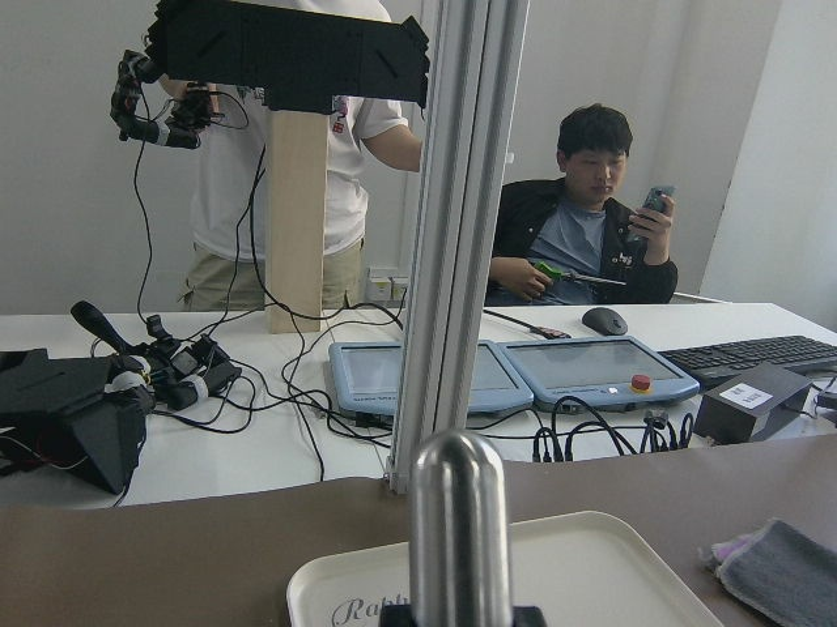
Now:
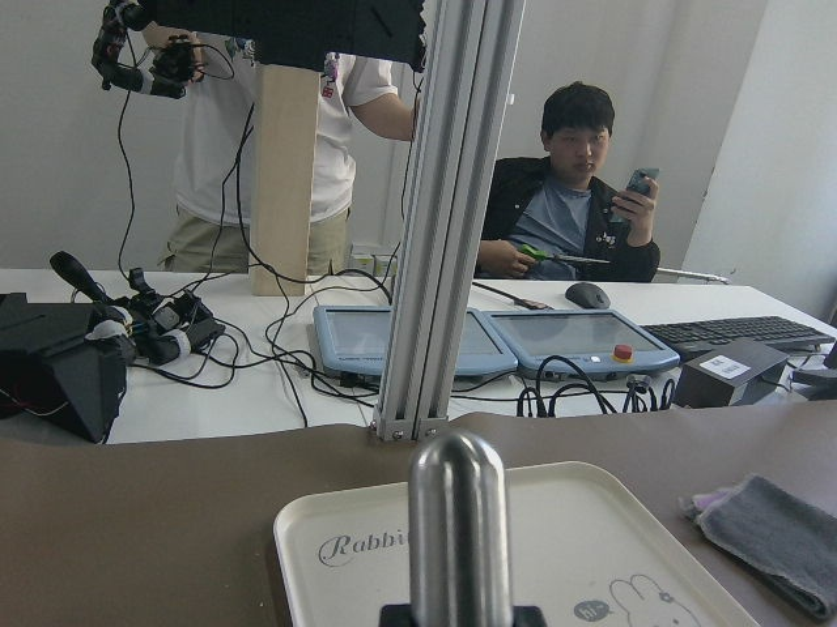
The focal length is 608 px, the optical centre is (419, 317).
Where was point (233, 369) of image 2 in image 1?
[250, 411]
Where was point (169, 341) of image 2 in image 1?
[187, 387]
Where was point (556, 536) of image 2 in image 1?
[572, 593]
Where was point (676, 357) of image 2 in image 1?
[696, 384]
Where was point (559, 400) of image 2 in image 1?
[575, 437]
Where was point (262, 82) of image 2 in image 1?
[272, 127]
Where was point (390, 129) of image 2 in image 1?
[401, 161]
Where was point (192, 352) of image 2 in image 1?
[210, 395]
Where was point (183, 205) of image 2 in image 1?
[200, 243]
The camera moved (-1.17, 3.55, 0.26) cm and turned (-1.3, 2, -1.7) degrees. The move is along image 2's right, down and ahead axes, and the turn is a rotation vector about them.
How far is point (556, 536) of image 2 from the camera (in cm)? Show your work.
In image 1: (572, 593)
Lens distortion: small
With the camera's turn undone = (572, 593) rotated by (1.3, -2, 1.7) degrees = (540, 578)
Parallax in y = 578 − 536 = 42 px
Pixels from centre = 578 − 317 = 261 px
Depth = (focal length × move down − pixels from centre × move ahead) / parallax = (608 × 3.55 − 261 × 0.26) / 42 = (2158.4 − 67.86) / 42 = 2090.54 / 42 = 49.8 cm
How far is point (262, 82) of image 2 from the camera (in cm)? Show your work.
In image 1: (272, 127)
Lens distortion: small
With the camera's turn undone = (272, 127) rotated by (1.3, -2, 1.7) degrees = (254, 105)
Parallax in y = 105 − 82 = 23 px
Pixels from centre = 105 − 317 = -212 px
Depth = (focal length × move down − pixels from centre × move ahead) / parallax = (608 × 3.55 − (-212) × 0.26) / 23 = (2158.4 − (-55.12)) / 23 = 2213.52 / 23 = 96.2 cm
